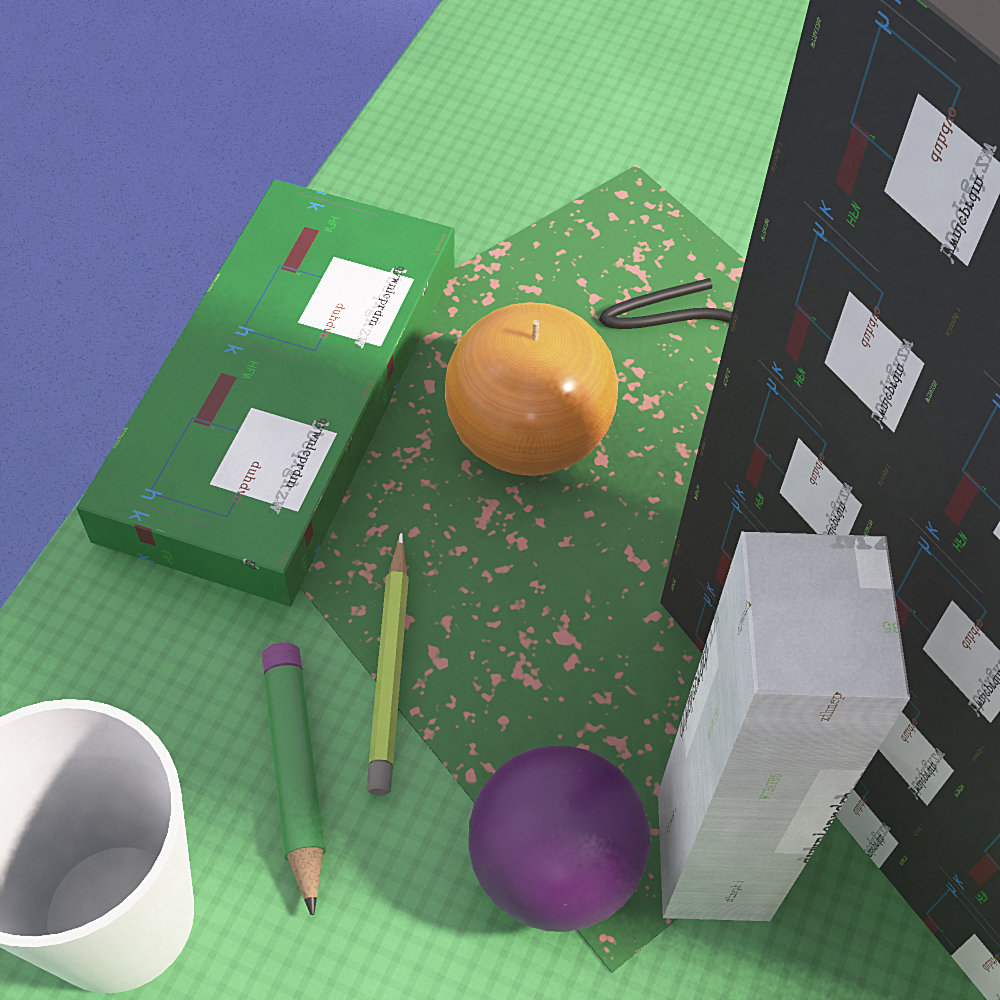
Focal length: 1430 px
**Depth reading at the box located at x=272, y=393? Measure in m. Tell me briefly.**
0.608 m.

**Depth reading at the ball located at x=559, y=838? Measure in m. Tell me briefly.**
0.471 m.

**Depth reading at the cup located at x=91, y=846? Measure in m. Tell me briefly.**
0.520 m.

